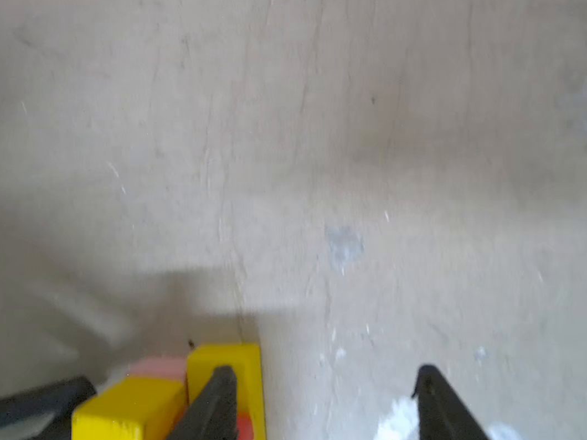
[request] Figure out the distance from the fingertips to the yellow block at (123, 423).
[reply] around 0.08 meters
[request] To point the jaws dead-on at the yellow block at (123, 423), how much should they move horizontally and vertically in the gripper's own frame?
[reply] left 0.07 meters, down 0.04 meters
